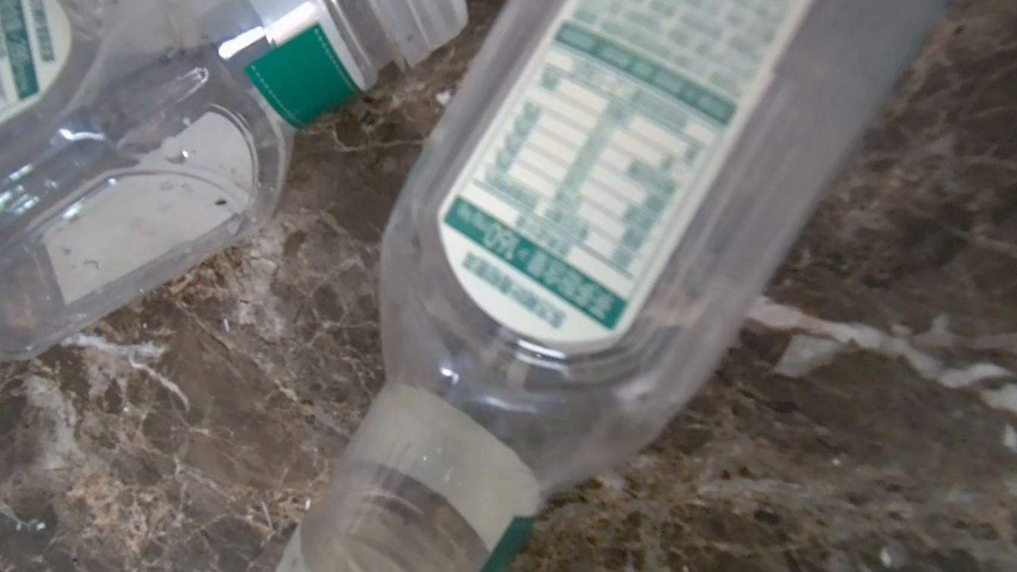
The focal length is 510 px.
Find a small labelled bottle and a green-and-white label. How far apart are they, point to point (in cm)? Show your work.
Small labelled bottle: pixel (45, 146), depth ~ 9.7 cm
Green-and-white label: pixel (601, 156), depth ~ 6.9 cm
Difference in the image plane ~ 10.0 cm
Depth difference = 9.7 - 6.9 = 2.8 cm
Straight-line distance = sqrt(difference in the image plane**2 + depth difference**2) = sqrt(10.0**2 + 2.8**2) = 10.4 cm
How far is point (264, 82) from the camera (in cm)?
10.9
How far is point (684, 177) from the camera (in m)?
0.067
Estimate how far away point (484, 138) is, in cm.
7.4
